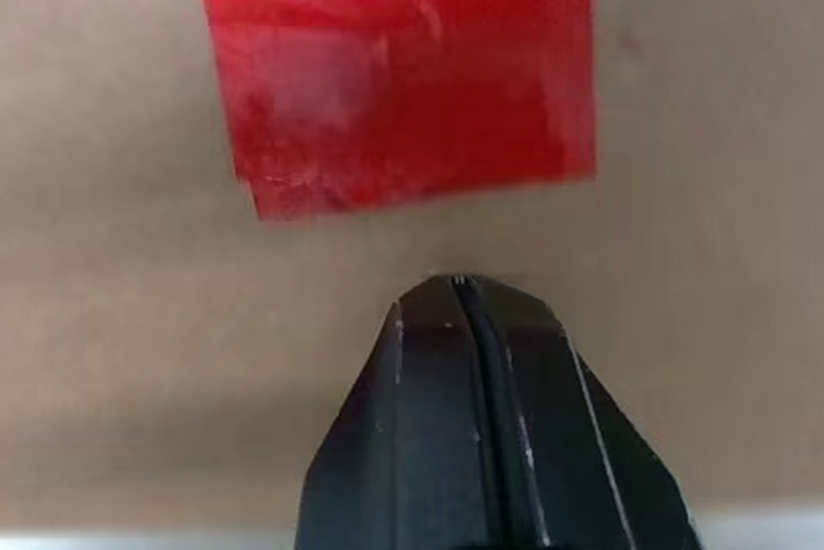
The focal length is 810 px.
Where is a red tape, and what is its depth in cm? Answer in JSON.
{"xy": [386, 21], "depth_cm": 8.5}
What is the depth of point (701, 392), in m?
0.10
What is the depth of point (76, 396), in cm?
10.0
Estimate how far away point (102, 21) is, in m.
0.09
